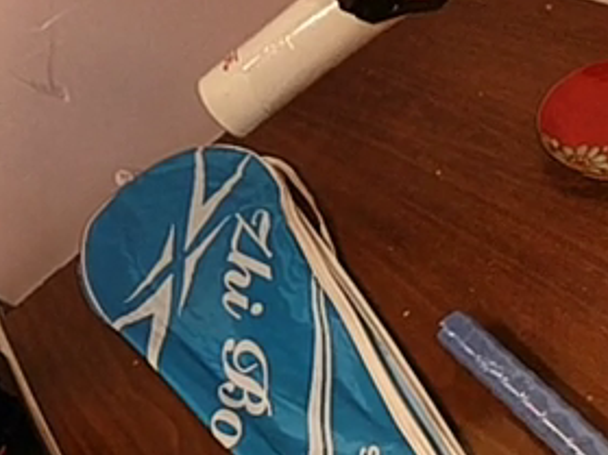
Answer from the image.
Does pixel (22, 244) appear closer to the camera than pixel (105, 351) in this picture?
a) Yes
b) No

b)

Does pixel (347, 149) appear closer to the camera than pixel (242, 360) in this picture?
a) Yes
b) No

b)

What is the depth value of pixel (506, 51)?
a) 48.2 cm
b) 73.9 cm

b)

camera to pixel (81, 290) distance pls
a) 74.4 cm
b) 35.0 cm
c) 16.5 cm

a)

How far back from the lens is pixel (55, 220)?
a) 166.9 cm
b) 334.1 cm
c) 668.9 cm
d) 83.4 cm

d)

